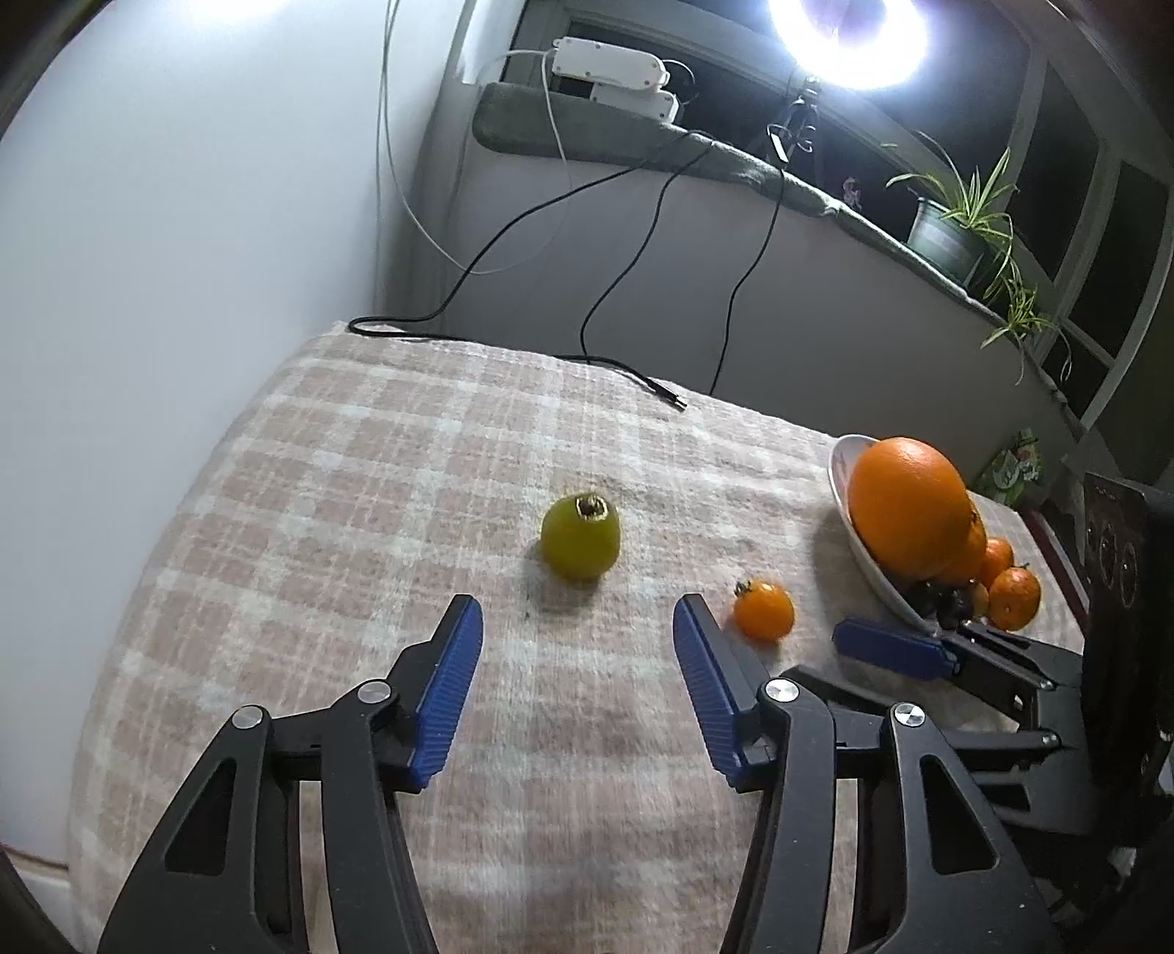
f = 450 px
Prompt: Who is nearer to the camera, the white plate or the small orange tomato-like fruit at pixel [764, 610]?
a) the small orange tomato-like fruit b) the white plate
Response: a

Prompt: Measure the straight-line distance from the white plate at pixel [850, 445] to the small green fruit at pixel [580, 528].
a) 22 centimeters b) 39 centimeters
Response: a

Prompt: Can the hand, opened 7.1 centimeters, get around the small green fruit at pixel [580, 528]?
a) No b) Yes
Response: b

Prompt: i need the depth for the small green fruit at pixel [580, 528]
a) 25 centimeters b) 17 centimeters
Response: b

